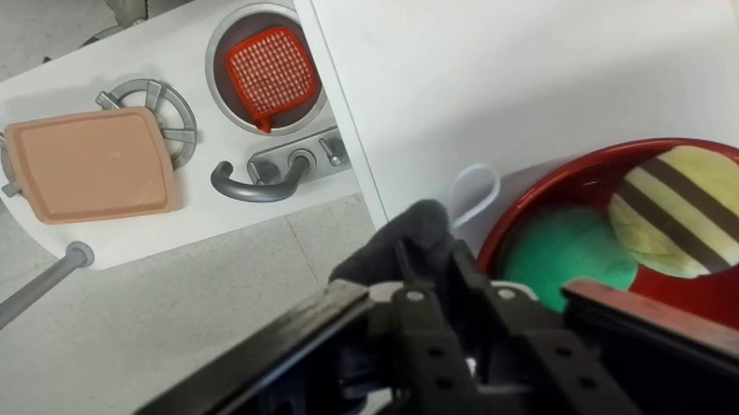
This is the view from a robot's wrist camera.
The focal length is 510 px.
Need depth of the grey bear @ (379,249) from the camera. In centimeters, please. Approximately 16.6 cm.
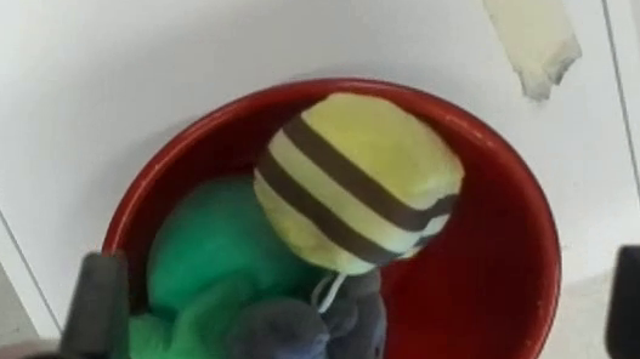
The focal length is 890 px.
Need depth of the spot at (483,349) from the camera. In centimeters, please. Approximately 33.9 cm.
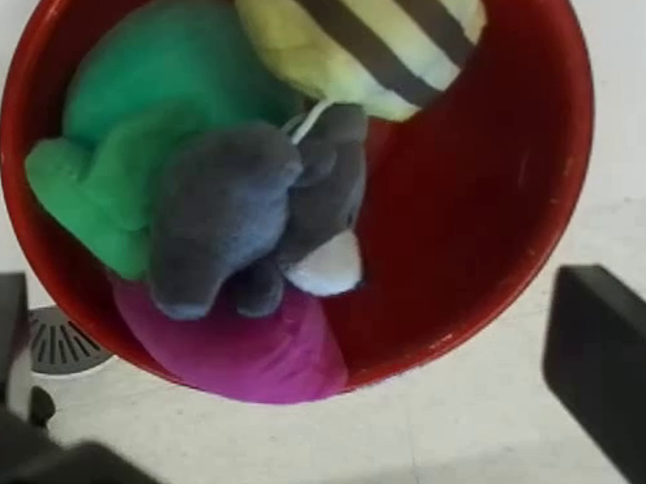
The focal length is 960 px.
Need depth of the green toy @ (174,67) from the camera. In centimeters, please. Approximately 24.3 cm.
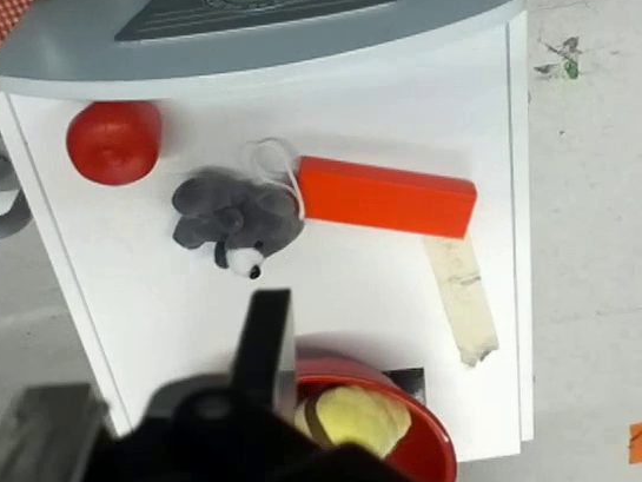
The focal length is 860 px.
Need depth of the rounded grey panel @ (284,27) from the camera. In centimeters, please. Approximately 39.6 cm.
